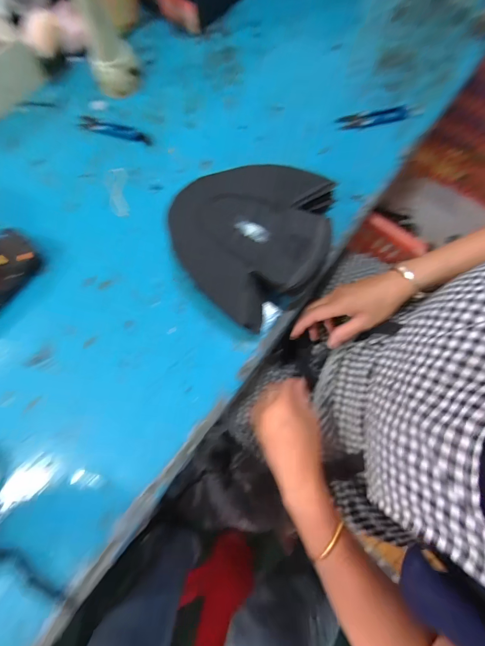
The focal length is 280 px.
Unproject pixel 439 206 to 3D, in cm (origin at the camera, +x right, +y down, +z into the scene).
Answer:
(59.7, -35.2, 85.6)

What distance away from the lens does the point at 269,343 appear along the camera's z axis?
13.97 inches

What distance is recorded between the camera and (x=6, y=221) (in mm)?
399

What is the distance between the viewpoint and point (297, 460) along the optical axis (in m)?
0.323

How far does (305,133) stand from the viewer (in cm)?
42.8

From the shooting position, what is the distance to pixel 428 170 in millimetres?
815

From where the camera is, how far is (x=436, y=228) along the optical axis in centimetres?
83.9

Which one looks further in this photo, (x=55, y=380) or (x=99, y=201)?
(x=99, y=201)

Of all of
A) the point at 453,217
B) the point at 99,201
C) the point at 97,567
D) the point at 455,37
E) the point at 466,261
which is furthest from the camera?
the point at 453,217

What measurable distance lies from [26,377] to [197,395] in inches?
8.60

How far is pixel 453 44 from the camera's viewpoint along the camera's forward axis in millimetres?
477

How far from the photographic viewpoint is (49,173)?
0.417 meters

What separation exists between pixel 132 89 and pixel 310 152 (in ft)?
0.964

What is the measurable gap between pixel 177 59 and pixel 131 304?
41.5 cm

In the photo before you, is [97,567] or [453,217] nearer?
[97,567]

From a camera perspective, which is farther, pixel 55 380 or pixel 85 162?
pixel 85 162

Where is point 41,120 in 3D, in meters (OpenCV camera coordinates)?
(-0.313, -0.315, 0.440)

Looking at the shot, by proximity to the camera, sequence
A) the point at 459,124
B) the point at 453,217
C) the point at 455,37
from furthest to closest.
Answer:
the point at 453,217 > the point at 459,124 > the point at 455,37

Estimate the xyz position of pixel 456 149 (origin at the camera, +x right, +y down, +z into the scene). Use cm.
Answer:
(57.0, -46.1, 75.2)

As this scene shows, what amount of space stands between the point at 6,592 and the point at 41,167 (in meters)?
0.533

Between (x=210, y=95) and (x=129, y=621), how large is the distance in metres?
0.948

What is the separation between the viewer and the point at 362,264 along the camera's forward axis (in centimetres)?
48.6

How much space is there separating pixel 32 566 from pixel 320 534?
1.036 feet
